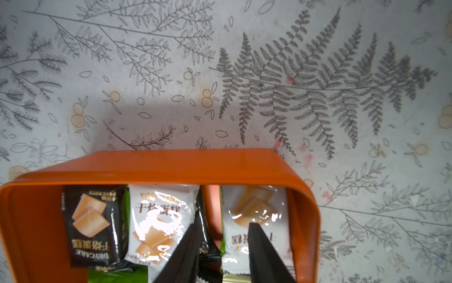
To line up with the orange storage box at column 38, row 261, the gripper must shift left.
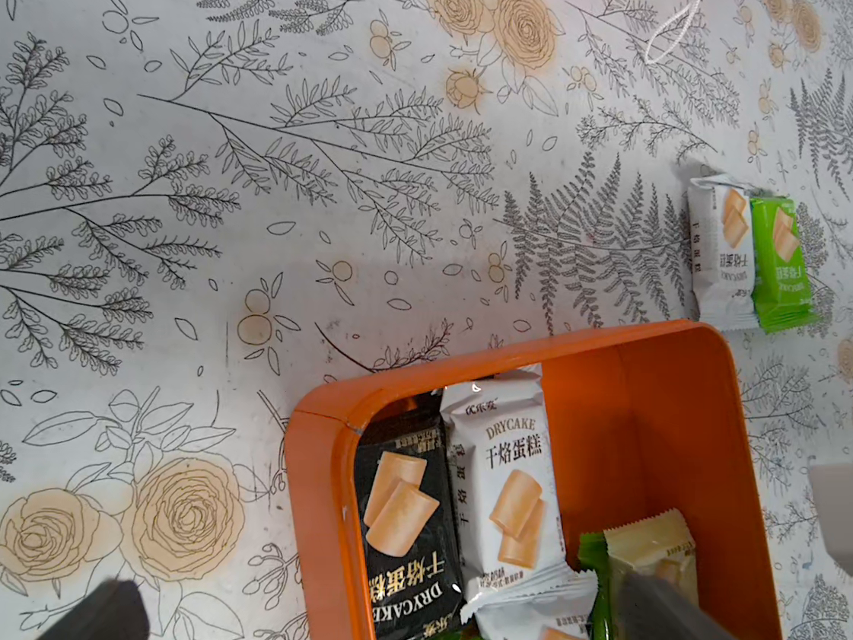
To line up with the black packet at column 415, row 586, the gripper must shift right.
